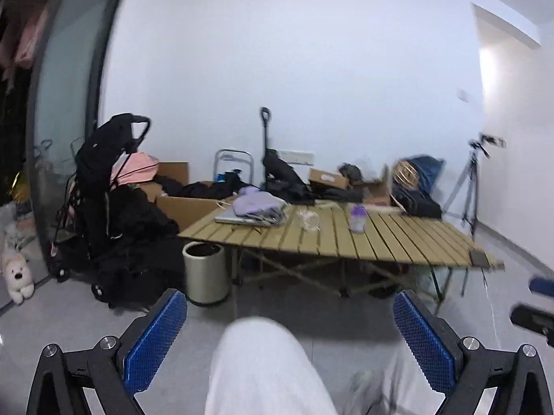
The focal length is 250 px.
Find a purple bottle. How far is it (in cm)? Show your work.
Pixel: (357, 219)
Endpoints: (357, 232), (358, 204)
Size in the image = √((358 - 357)² + (232 - 204)²) = 28 px
Real size ≈ 10.6 cm
Distance = focal length · real size / size in the image = 250 · 10.6 / 28 = 94.6 cm
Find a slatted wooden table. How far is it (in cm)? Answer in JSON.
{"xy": [402, 240], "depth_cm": 84.0}
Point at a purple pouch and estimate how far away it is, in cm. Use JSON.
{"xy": [253, 207], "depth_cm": 92.9}
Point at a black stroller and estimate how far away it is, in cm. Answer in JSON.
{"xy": [107, 205], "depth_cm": 92.9}
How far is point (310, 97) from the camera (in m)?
1.548
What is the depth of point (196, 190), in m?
1.345
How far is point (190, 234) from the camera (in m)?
0.786
